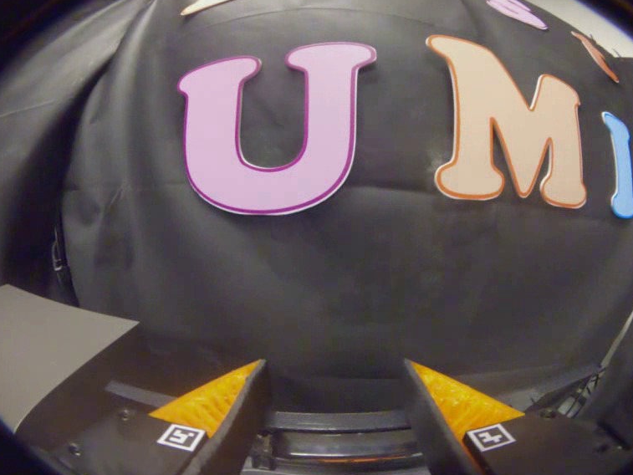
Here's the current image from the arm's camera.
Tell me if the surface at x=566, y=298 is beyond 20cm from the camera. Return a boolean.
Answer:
True
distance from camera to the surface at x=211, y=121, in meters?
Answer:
Close to 0.359m.
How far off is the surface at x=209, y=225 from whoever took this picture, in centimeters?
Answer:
It's 41.3cm away.
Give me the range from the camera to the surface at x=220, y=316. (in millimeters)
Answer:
Somewhere near 445mm.
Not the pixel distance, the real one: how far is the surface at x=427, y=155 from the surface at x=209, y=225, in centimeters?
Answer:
The distance is about 33.8cm.
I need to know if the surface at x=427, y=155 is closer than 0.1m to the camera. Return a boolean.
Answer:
False
